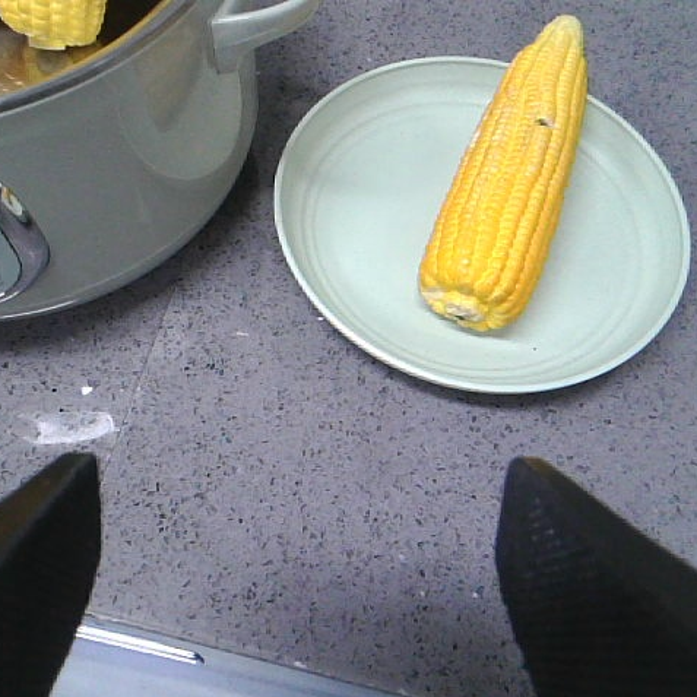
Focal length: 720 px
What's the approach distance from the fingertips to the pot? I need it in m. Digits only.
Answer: 0.15
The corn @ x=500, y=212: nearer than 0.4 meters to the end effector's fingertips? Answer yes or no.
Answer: Yes.
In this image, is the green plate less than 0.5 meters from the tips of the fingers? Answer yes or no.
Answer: Yes.
